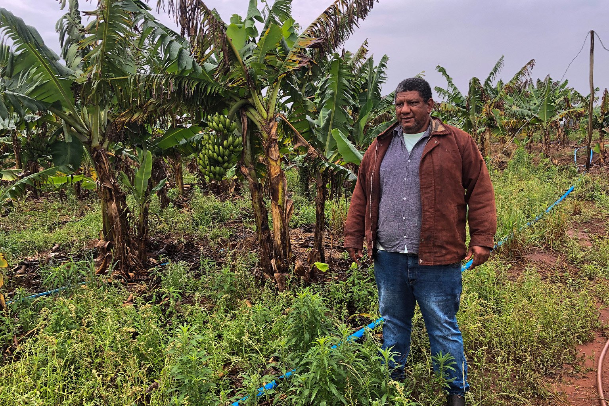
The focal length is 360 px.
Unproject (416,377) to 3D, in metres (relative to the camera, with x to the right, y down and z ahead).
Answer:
(0.82, 1.27, 2.64)

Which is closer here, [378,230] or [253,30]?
[378,230]

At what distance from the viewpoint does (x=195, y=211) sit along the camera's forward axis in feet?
25.3

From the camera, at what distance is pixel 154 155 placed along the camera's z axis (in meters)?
5.81

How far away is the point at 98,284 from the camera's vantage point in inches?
165

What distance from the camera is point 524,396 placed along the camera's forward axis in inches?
104

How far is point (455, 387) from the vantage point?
237 cm

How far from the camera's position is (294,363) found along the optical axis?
2.43 m

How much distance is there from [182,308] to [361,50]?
5809mm

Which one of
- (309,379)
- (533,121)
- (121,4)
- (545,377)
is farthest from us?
(533,121)

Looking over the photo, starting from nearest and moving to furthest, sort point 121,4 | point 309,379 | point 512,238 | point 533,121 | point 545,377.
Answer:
point 309,379, point 545,377, point 121,4, point 512,238, point 533,121

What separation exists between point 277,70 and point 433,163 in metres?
2.44

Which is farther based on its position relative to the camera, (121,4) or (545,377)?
(121,4)

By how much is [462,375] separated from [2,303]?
421 cm

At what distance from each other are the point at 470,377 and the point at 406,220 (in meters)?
1.38

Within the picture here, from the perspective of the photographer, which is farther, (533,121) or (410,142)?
(533,121)

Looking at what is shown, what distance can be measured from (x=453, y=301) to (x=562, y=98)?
66.2 feet

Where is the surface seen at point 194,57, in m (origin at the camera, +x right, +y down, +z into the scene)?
(-1.25, -1.65, 4.12)

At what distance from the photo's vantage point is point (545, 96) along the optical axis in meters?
12.6

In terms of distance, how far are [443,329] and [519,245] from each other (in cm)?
373

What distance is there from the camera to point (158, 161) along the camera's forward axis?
21.9 feet

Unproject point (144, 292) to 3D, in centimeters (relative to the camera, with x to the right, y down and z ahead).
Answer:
(-196, 110, 444)

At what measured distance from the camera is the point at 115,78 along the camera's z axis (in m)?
4.10
